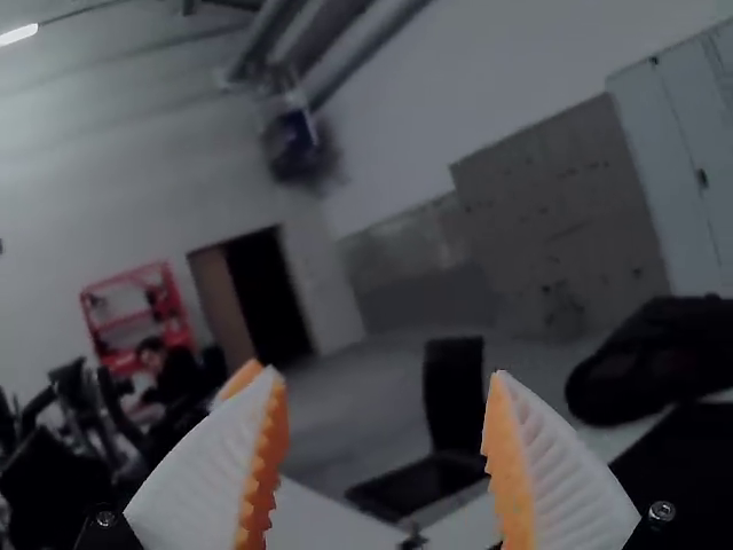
**Question:** Work out how far the surface at (77,233) is from the camera's viewpoint.
A: 2.0 m
B: 3.0 m
C: 4.5 m
D: 1.4 m
**Answer:** C

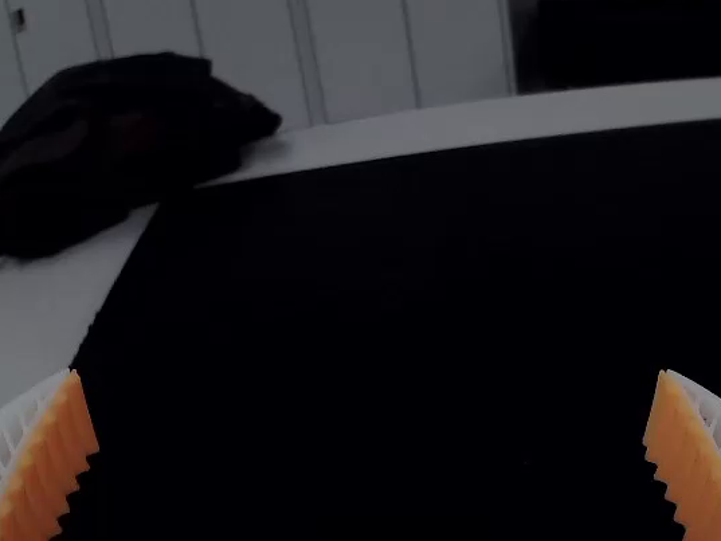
**Question:** Work out how far the surface at (132,141) is from the camera's viewpoint.
A: 3.0 m
B: 1.6 m
C: 0.8 m
**Answer:** C

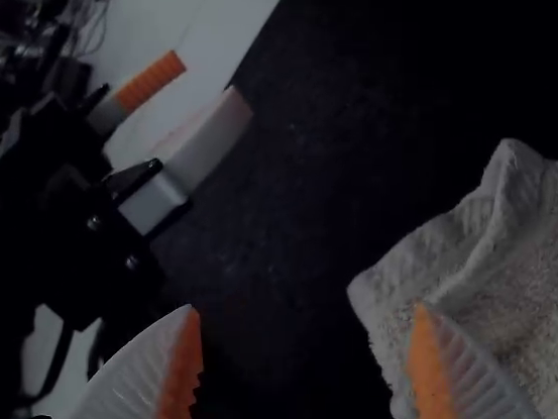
**Question:** Work out how far the surface at (232,90) is from the camera's viewpoint. Roughly is fine.
**Answer:** 0.2 m

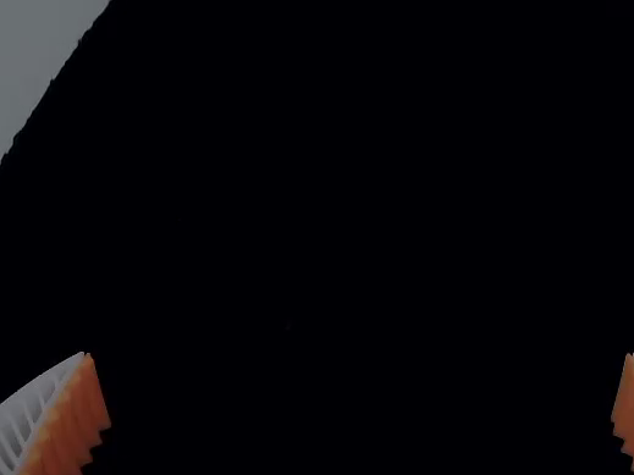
**Question:** Work out how far the surface at (36,79) is from the camera's viewpoint.
A: 0.3 m
B: 0.2 m
**Answer:** A

